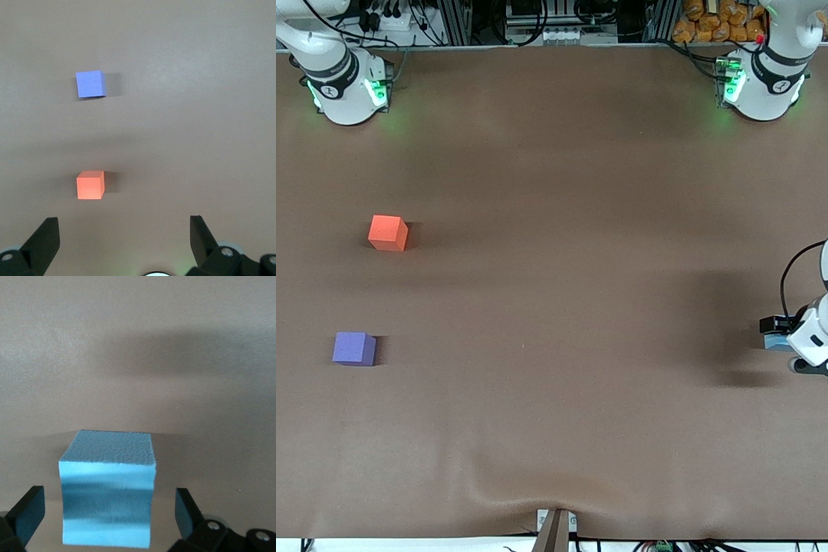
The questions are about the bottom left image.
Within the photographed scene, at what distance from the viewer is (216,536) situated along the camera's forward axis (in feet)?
0.327

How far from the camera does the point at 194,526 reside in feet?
0.371

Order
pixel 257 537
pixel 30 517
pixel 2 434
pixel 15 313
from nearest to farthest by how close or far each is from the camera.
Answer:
1. pixel 257 537
2. pixel 30 517
3. pixel 15 313
4. pixel 2 434

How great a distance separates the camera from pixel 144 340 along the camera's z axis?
6.45 inches

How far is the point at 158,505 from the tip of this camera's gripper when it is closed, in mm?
56

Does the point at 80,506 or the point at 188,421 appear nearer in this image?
the point at 80,506

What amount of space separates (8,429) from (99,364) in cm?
9.4

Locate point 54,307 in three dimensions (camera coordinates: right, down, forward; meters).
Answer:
(-0.060, -0.076, 0.156)

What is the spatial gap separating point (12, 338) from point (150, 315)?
0.338 feet

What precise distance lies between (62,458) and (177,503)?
0.080m

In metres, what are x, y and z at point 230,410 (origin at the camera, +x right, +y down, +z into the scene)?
(0.072, -0.003, 0.179)

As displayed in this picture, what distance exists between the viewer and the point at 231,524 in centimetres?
20.6

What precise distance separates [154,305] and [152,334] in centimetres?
2.0

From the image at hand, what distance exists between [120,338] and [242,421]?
11.5 centimetres

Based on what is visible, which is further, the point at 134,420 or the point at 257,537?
the point at 134,420

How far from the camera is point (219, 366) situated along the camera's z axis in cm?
17.0

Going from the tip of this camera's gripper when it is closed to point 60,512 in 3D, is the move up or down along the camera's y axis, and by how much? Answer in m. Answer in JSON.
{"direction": "down", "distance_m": 0.027}

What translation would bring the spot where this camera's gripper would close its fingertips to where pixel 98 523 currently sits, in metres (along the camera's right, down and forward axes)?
(-0.004, 0.003, -0.029)

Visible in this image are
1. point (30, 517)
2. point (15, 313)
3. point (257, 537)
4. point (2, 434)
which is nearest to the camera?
point (257, 537)

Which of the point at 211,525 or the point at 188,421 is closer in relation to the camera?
the point at 211,525

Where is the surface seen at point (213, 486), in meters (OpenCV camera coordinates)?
(0.065, 0.062, 0.196)

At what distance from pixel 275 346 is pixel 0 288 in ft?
0.662

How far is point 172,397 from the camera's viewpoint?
175mm

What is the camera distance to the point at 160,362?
0.552 feet

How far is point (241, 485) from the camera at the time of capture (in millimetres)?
196

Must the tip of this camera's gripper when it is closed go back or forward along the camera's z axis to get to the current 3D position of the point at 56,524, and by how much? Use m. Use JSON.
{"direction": "forward", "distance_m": 0.040}

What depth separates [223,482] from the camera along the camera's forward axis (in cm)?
19.5
